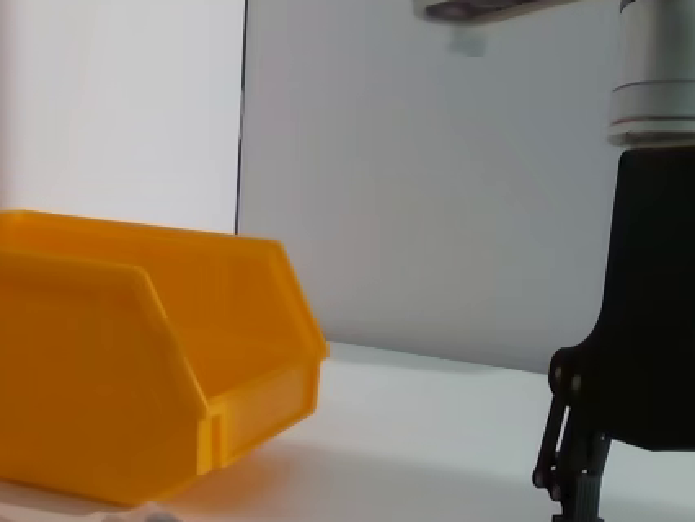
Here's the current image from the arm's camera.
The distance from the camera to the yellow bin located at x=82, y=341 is 462 millimeters.
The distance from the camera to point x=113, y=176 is 729 millimeters.
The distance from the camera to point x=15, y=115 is 628 millimeters.
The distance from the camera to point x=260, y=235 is 894 millimeters.
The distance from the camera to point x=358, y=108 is 854 millimeters.
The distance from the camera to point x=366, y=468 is 551 millimeters.
